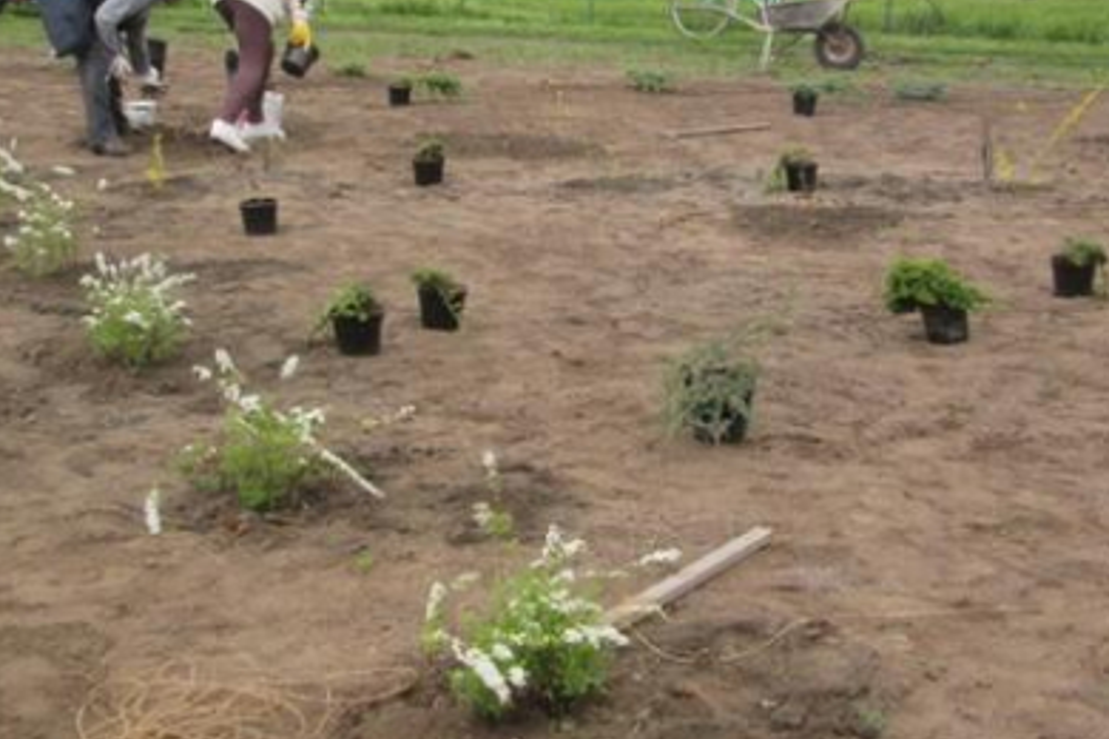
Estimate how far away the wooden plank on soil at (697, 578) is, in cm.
405.1
